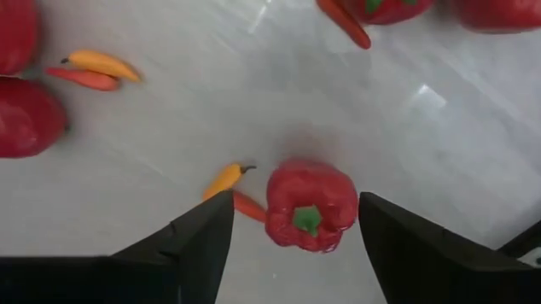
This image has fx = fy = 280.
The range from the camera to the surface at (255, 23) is 8 inches.
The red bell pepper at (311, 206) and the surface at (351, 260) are 6 inches apart.
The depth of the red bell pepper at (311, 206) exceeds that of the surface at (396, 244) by 4 inches.
